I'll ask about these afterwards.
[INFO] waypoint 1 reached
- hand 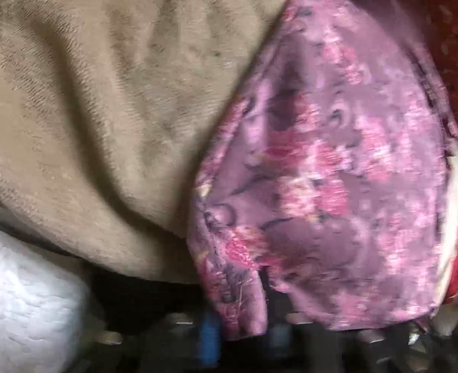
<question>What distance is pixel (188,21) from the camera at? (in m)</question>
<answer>0.091</answer>
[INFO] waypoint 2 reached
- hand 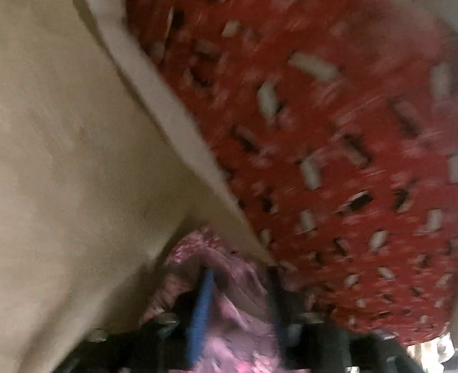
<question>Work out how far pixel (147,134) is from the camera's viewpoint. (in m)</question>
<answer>0.153</answer>
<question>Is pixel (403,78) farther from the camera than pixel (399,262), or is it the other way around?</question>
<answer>pixel (399,262)</answer>
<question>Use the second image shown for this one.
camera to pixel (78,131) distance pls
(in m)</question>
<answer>0.116</answer>
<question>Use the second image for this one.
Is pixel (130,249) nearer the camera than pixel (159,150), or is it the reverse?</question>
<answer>pixel (130,249)</answer>
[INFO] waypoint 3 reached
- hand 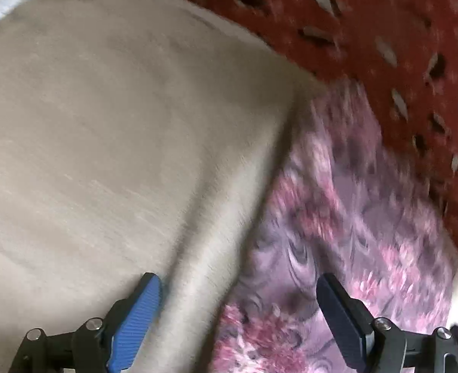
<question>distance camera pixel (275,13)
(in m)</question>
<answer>0.200</answer>
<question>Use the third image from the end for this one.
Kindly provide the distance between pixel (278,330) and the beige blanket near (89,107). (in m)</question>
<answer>0.108</answer>
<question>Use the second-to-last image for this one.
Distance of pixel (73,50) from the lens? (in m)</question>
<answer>0.116</answer>
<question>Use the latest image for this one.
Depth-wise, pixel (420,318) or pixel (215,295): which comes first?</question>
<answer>pixel (215,295)</answer>
